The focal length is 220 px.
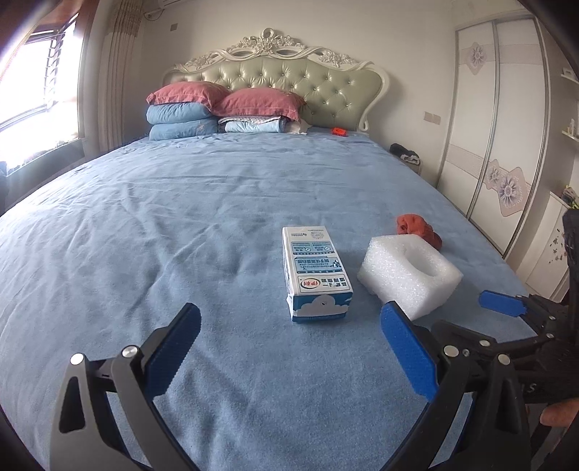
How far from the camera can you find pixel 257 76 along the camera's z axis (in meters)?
1.505

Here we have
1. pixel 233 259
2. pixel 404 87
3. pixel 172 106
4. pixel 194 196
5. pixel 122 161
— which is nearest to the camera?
pixel 233 259

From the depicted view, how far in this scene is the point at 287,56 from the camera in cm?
139.8

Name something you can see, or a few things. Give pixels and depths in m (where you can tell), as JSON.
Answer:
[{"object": "crumpled orange cloth", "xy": [416, 228], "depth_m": 0.296}, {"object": "blue-and-white carton", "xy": [317, 274], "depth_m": 0.194}, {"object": "tufted headboard", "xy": [290, 83], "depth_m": 1.521}, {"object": "wardrobe", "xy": [507, 145]}, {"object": "blue bed", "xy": [181, 225], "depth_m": 0.331}, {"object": "white foam block", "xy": [411, 274], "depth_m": 0.171}]

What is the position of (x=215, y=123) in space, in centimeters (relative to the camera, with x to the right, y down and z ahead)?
(-53.8, -84.9, 135.9)

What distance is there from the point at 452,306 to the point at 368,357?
0.137 metres

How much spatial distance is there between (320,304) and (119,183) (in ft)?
2.205

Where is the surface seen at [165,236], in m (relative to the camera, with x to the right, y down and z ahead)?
(-0.188, -0.010, 0.298)

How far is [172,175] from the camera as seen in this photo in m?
0.543

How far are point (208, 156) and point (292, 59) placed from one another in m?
1.444

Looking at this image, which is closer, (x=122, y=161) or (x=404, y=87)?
(x=122, y=161)

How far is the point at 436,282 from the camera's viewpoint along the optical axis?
0.166 metres

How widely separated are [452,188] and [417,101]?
2.902 feet

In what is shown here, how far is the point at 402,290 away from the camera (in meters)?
0.171

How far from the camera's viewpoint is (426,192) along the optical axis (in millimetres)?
576

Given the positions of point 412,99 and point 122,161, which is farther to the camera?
point 412,99

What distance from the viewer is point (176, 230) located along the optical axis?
315 mm

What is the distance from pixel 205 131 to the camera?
1.324 metres
